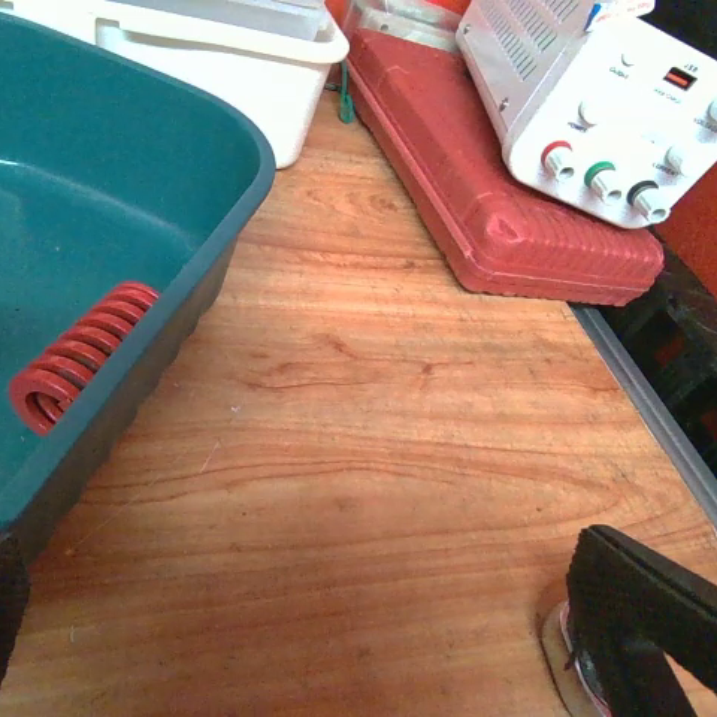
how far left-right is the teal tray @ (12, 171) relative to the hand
13 cm to the left
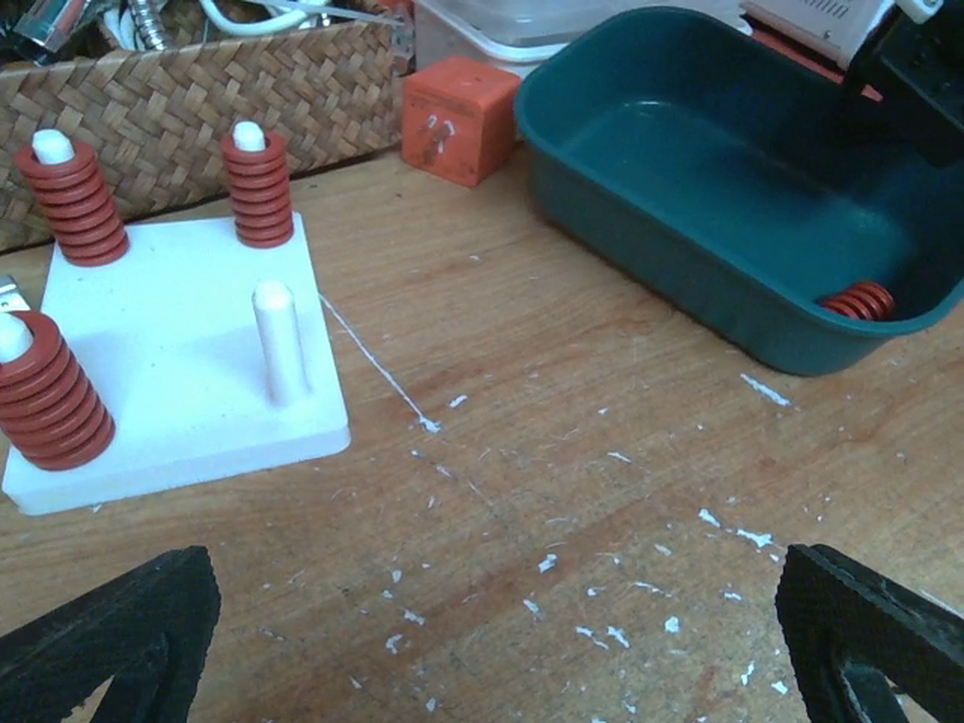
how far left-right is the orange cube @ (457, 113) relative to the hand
3 cm to the left
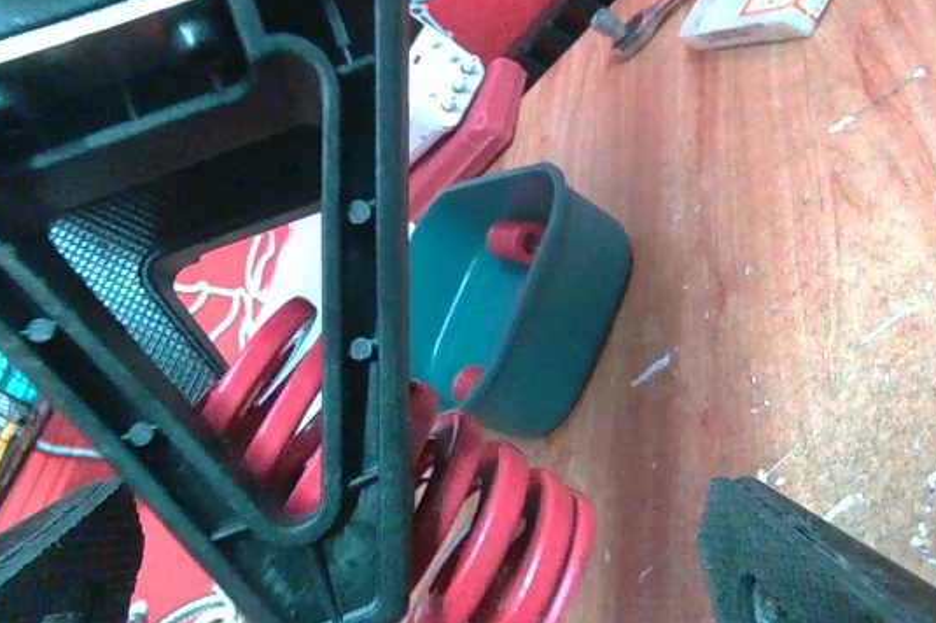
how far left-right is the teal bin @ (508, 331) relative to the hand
5 cm to the right
